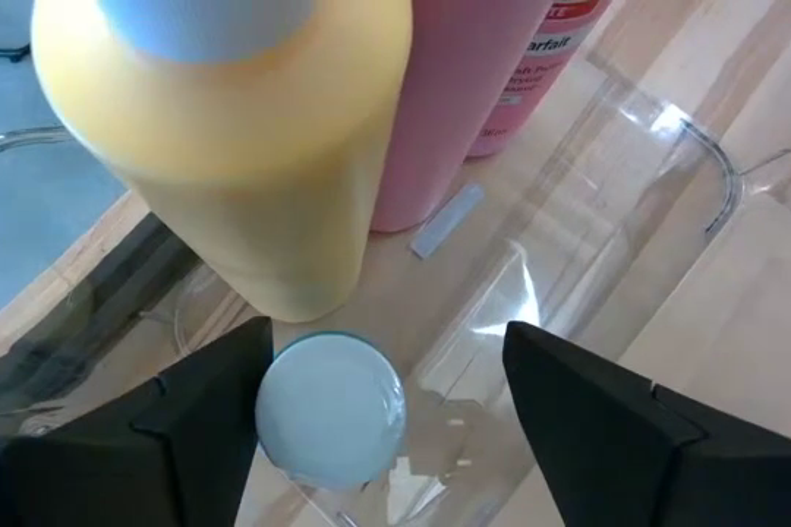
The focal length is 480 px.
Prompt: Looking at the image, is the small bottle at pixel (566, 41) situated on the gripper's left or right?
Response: right

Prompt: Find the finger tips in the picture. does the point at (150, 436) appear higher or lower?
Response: lower

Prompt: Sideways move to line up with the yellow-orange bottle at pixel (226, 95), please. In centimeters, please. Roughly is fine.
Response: left: 2 centimeters

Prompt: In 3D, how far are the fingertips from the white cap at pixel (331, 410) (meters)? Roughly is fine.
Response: 0.03 meters

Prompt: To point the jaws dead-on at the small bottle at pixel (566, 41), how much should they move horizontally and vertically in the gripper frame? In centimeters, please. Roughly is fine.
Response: right: 5 centimeters, up: 7 centimeters

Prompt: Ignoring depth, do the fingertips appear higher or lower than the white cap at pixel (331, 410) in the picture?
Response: higher

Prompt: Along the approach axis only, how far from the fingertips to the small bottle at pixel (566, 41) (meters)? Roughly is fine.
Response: 0.05 meters

